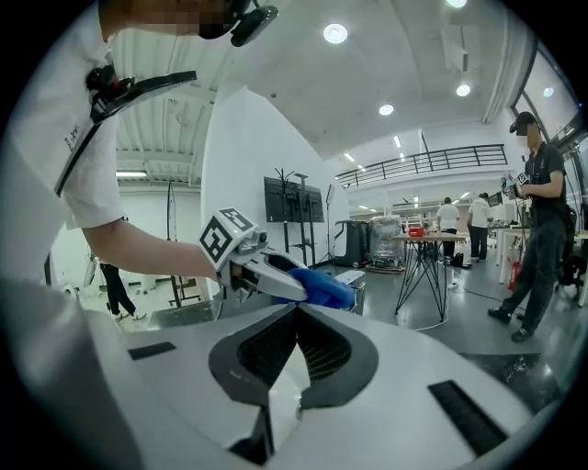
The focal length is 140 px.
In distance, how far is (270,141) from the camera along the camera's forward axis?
2050 mm

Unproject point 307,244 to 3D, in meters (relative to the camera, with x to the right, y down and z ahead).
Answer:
(0.158, 0.146, 2.210)

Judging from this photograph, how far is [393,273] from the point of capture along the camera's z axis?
2.124 metres

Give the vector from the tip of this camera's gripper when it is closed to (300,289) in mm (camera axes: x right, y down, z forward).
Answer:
(12, 22, 77)

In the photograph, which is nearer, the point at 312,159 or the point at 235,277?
the point at 235,277

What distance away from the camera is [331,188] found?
2599 mm

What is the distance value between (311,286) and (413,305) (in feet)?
5.446

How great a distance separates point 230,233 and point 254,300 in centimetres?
45.1

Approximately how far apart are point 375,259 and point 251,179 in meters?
2.509

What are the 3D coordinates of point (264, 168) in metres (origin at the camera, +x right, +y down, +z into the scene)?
(-0.502, -1.014, 1.937)

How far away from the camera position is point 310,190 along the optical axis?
2.361m

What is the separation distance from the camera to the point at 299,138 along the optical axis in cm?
264.2

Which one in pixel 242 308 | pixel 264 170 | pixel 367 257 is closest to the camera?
pixel 242 308

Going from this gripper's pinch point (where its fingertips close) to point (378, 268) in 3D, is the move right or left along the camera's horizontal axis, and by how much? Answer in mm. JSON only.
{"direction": "right", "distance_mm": 1520}

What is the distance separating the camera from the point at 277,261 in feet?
0.801

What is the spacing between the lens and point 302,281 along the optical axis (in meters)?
0.195

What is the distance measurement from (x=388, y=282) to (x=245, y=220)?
2.279 meters

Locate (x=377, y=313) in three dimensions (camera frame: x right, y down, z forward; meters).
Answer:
(0.777, 0.761, 1.138)

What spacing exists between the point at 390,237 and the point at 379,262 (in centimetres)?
52.6

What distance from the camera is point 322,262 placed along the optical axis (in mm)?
2852

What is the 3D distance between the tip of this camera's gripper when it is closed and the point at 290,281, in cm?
8.3

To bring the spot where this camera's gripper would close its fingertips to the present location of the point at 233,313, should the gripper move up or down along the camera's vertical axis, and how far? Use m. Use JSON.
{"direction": "down", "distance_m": 0.222}

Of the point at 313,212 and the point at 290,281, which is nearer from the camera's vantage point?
the point at 290,281

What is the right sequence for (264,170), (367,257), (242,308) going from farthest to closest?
(367,257) → (264,170) → (242,308)

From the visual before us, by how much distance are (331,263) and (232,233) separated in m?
3.076

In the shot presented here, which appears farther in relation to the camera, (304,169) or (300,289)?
(304,169)

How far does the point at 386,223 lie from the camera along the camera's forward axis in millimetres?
2159
